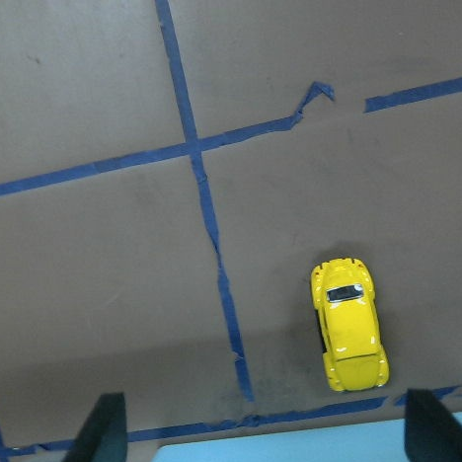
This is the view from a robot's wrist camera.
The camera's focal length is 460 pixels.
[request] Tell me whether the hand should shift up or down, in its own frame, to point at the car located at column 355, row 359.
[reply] Move the gripper down.
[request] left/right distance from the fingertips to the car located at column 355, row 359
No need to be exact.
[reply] I'd say 8 cm right.
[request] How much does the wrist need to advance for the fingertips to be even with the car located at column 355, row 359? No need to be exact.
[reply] 17 cm in the pointing direction.
